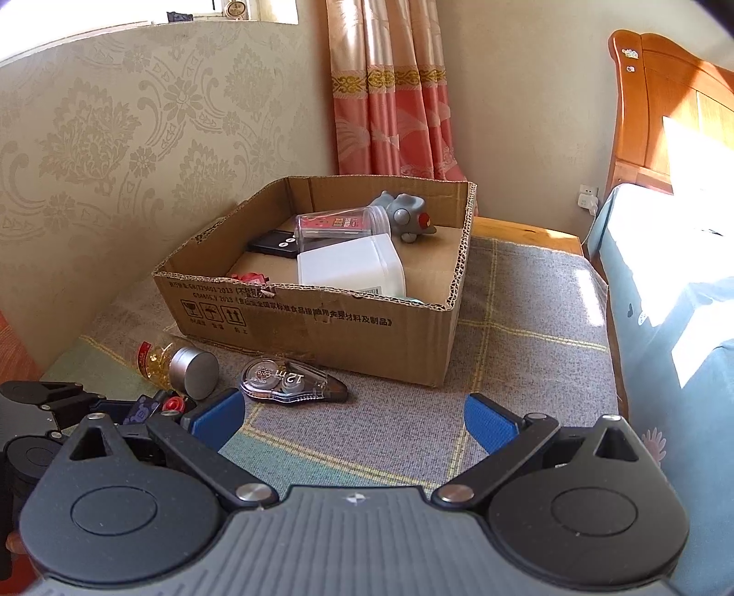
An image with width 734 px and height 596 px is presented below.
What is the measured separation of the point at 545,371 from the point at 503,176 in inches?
50.11

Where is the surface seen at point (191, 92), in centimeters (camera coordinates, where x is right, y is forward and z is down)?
(-25.9, 41.3, -35.2)

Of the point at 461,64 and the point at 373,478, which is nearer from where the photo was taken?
the point at 373,478

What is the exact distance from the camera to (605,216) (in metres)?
0.96

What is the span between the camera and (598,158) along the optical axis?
3.352 ft

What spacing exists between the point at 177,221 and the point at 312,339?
0.37 metres

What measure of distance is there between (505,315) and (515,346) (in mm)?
40

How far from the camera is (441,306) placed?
19.6 centimetres

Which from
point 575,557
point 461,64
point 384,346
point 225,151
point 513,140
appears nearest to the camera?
point 575,557

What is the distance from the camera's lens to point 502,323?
0.29 metres

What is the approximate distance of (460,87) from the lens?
107.4cm

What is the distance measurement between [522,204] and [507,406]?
1.34 m

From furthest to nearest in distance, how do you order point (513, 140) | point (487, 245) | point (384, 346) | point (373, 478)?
point (513, 140)
point (487, 245)
point (384, 346)
point (373, 478)

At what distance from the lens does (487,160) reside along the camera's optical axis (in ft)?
4.04

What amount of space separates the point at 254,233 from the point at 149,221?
7.20 inches

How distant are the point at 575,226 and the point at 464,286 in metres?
1.30

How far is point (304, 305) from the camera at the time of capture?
0.737 ft

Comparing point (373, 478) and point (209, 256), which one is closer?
point (373, 478)

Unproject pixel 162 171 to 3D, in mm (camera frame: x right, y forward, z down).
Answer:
(-286, 417, -212)

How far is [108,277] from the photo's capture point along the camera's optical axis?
0.37 meters

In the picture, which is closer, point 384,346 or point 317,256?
point 384,346

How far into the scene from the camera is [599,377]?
8.93 inches

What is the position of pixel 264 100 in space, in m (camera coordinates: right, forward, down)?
(-0.183, 0.579, -0.434)
